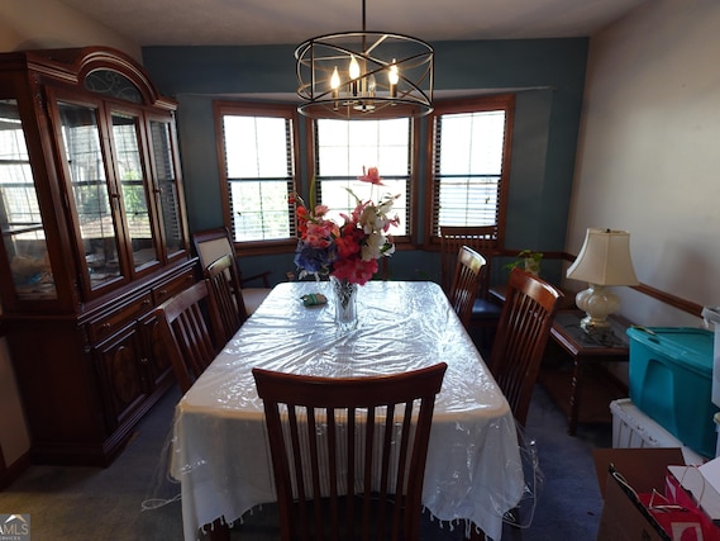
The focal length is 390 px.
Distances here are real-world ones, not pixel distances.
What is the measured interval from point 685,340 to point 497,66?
2.31 metres

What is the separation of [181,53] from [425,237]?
253 centimetres

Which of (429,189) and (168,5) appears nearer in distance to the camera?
(168,5)

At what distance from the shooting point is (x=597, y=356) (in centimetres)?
214

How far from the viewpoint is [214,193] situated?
3.38m

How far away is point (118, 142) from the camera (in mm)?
2268

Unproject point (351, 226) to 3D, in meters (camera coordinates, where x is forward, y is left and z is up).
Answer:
(1.56, 0.04, 0.18)

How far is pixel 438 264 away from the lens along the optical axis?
3664mm

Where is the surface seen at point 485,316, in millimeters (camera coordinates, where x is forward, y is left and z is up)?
(2948, -944, -344)

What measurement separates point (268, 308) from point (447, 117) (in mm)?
2402

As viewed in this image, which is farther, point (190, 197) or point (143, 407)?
point (190, 197)

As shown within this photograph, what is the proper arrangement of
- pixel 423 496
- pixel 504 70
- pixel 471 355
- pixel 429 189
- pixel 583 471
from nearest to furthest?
1. pixel 423 496
2. pixel 471 355
3. pixel 583 471
4. pixel 504 70
5. pixel 429 189

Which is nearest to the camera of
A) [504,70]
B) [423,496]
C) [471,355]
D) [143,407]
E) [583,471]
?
[423,496]

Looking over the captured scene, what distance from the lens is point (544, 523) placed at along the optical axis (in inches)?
66.9

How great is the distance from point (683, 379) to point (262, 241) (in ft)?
10.1

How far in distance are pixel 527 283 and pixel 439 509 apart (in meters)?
0.94

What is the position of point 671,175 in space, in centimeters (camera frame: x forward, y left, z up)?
(220, -174, 53)

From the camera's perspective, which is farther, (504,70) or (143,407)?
(504,70)

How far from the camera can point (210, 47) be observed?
3.03m

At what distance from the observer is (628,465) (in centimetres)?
138

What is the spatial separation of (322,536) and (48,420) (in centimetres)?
182

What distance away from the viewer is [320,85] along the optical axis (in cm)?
293

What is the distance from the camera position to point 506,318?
5.95ft
